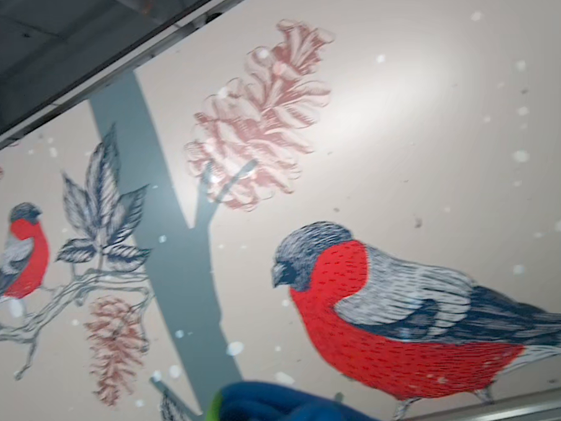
The spot at pixel x=82, y=410 vs the spot at pixel x=461, y=164: is the first one nearer the camera?
Answer: Nope
The spot at pixel x=140, y=286 vs the spot at pixel x=449, y=179: is the first one nearer the camera?
Answer: Nope
From the camera, how far is the spot at pixel x=398, y=385?
Answer: Looking through the camera, the spot at pixel x=398, y=385 is about 53.3 cm away.
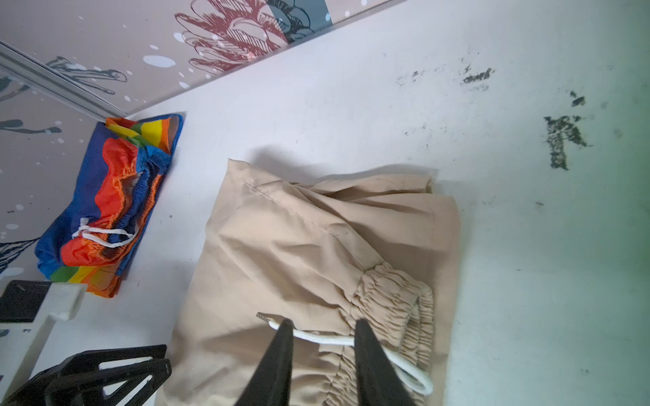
The spot at pixel x=336, y=237 vs the drawstring located at x=334, y=340: is the first one nearer the camera?
Answer: Nope
The spot at pixel x=310, y=54 vs the spot at pixel x=402, y=276: is the first one nearer the camera?
Answer: Nope
From the camera, how far is the spot at pixel x=138, y=232?
Answer: Looking through the camera, the spot at pixel x=138, y=232 is about 39.3 cm away.
